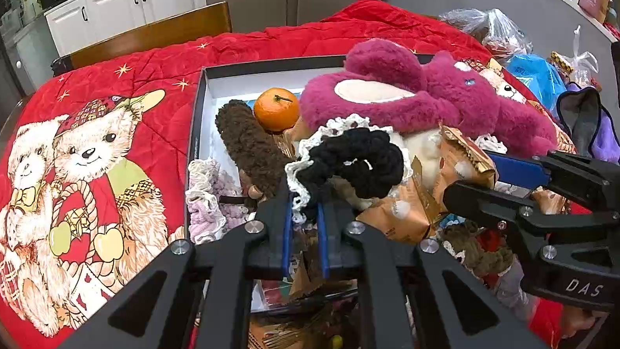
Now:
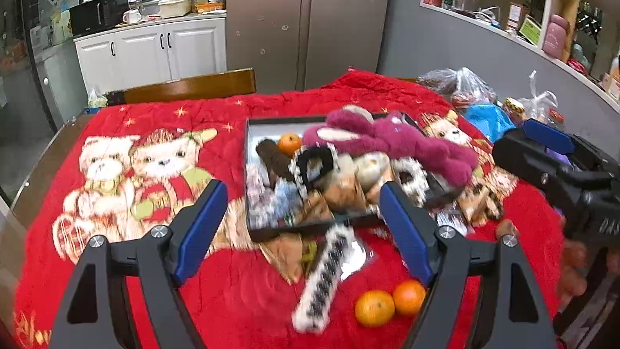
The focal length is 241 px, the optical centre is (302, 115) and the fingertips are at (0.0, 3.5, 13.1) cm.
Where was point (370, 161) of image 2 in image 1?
[434, 146]
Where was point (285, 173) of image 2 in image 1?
[267, 176]
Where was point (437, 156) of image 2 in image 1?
[527, 132]
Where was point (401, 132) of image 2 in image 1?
[476, 86]
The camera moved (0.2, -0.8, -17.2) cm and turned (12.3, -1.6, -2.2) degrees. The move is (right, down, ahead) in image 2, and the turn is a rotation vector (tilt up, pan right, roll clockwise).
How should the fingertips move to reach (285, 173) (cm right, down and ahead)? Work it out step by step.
Same point in image 1: (267, 176)
Lens distortion: small
Without the rotation = (267, 176) rotated by (-12.3, 1.6, 2.2) degrees = (268, 233)
Disparity in y = 233 − 173 = 60 px
Pixels from centre = 233 − 115 = 118 px
Depth = (focal length × move down − pixels from centre × move ahead) / disparity = (241 × (-0.8) − 118 × (-17.2)) / 60 = (-192.8 − (-2029.6)) / 60 = 1836.8 / 60 = 30.6 cm
Right of the camera = (x − centre x) × depth / focal length = (285 − 302) × 30.6 / 241 = -2.2 cm
Down from the camera = (y − centre y) × depth / focal length = (173 − 115) × 30.6 / 241 = 7.4 cm
Offset = (right, down, depth) − fingertips = (-2.2, 7.4, 30.6) − (0.0, 3.5, 13.1) = (-2.2, 3.9, 17.5) cm
Between the fingers? no
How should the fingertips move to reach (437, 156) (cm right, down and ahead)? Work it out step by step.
Same point in image 1: (527, 132)
Lens distortion: too large to triangulate
Estimated depth ≈ 29.9 cm
Right of the camera ≈ 19.2 cm
Down from the camera ≈ 5.7 cm
Offset = (right, down, depth) − fingertips = (19.2, 5.7, 29.9) − (0.0, 3.5, 13.1) = (19.2, 2.2, 16.8) cm
Between the fingers? no
